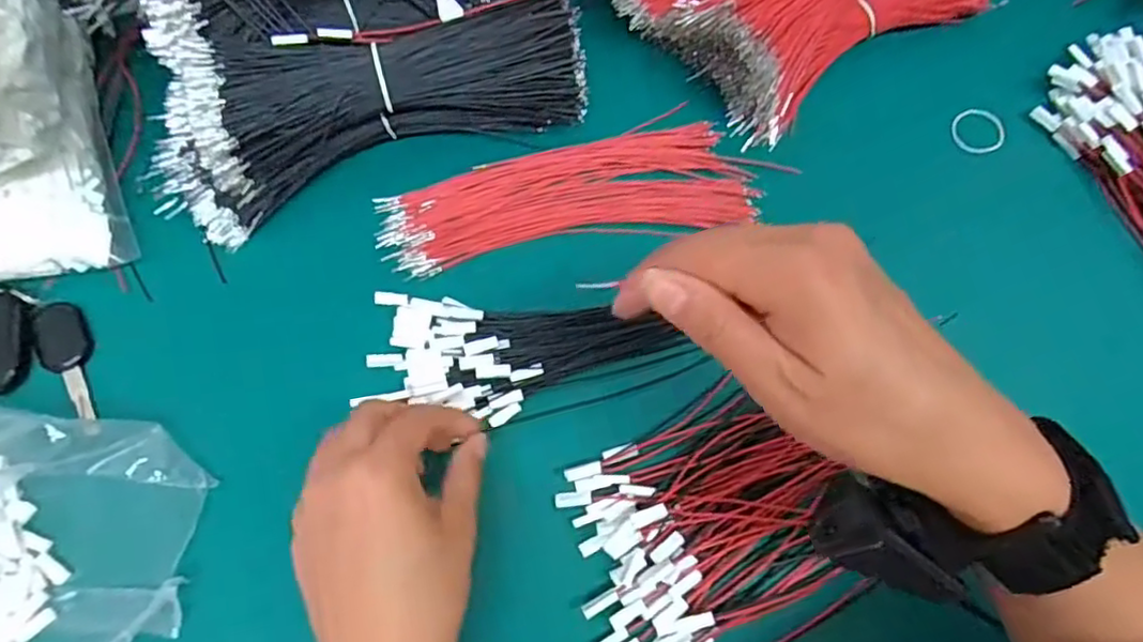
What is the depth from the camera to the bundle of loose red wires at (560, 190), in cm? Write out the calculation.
Edges: (377, 244), (798, 171)
Actual span across the line of sight ≈ 27.1 cm
Apparent span = √((798 − 377)² + (244 − 171)²) = 427 px
Focal length ≈ 670 px
Depth = focal length × actual span / apparent span = 670 × 27.1 / 427 = 42.5 cm
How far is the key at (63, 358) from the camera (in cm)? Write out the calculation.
Edges: (70, 303), (82, 420)
Actual span across the line of sight ≈ 6.7 cm
Apparent span = √((82 − 70)² + (420 − 303)²) = 118 px
Depth = focal length × actual span / apparent span = 670 × 6.7 / 118 = 38.0 cm
